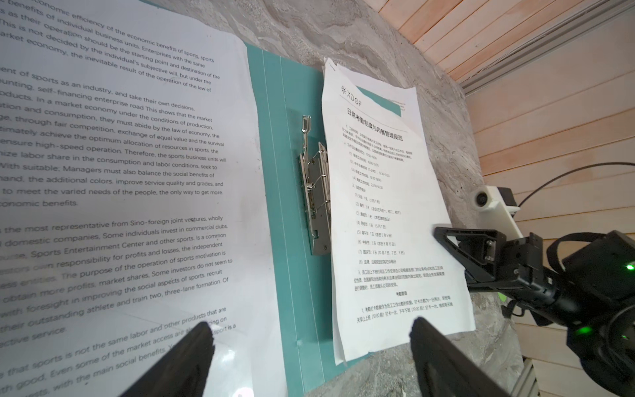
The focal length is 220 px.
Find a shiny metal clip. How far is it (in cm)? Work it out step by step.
Position in the image: (314, 199)
Endpoints: (303, 186), (329, 184)
Span in pixels = sqrt((329 - 303)^2 + (186 - 184)^2) = 26 px
True span ≈ 2.6 cm
Distance = focal length * true span / span in pixels = 220 * 2.6 / 26 = 22.0 cm
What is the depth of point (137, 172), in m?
0.151
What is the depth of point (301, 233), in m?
0.218
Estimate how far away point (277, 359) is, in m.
0.182
